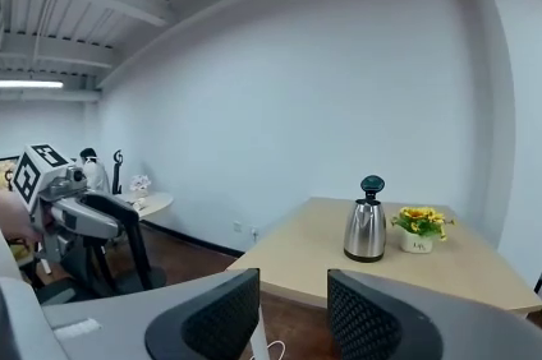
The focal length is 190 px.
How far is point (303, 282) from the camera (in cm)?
54.1
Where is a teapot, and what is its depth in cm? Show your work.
Position in the image: (364, 230)
Edges: (348, 218), (385, 218)
Size in pixels = 385 − 348 = 37 px
Physical size ≈ 12.8 cm
Distance from the camera = focal length × physical size ÷ size in pixels = 190 × 12.8 ÷ 37 = 65.7 cm
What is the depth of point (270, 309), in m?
1.27
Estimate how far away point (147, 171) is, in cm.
237.8
